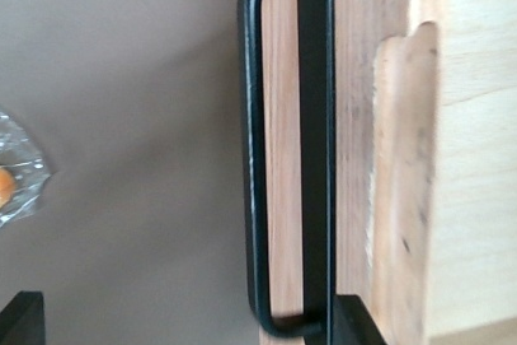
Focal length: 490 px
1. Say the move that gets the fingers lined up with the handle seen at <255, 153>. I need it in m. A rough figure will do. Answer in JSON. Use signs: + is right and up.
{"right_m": 0.03, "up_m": 0.03}
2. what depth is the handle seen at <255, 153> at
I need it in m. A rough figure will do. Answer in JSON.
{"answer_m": 0.20}
